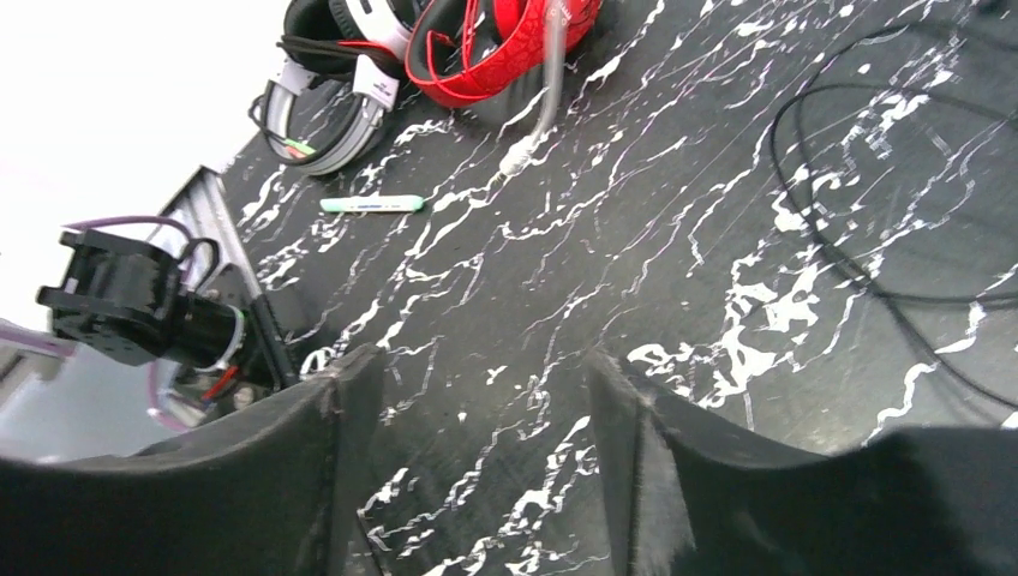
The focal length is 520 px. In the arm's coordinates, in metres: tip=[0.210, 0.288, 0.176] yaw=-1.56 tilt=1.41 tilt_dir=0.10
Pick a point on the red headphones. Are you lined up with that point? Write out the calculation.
Red headphones: pixel (457, 90)
Spot straight below the gripper: (646, 456)
Error right in the picture: about -0.097 m
Error up in the picture: about 0.288 m
Picture right, in the arm's axes = (cos(yaw), sin(yaw)) = (cos(-1.56), sin(-1.56)) = (0.011, -1.000)
Picture up, in the arm's axes = (-sin(yaw), cos(yaw)) = (1.000, 0.011)
Move = error right * picture right + error up * picture up = -0.097 * (0.011, -1.000) + 0.288 * (1.000, 0.011) = (0.287, 0.100) m
New position = tip + move = (0.210, 0.288) + (0.287, 0.100) = (0.497, 0.388) m
Distance to move = sqrt(0.287^2 + 0.100^2) = 0.304 m
Lined up (within 0.02 m)? 0.304 >= 0.02, so no
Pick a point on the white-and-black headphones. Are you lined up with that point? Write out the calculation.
White-and-black headphones: pixel (345, 41)
Spot straight below the gripper: (646, 456)
Error right in the picture: about -0.208 m
Error up in the picture: about 0.391 m
Picture right, in the arm's axes = (cos(yaw), sin(yaw)) = (cos(-1.56), sin(-1.56)) = (0.011, -1.000)
Picture up, in the arm's axes = (-sin(yaw), cos(yaw)) = (1.000, 0.011)
Move = error right * picture right + error up * picture up = -0.208 * (0.011, -1.000) + 0.391 * (1.000, 0.011) = (0.389, 0.212) m
New position = tip + move = (0.210, 0.288) + (0.389, 0.212) = (0.599, 0.500) m
Distance to move = sqrt(0.389^2 + 0.212^2) = 0.443 m
Lined up (within 0.02 m)? 0.443 >= 0.02, so no
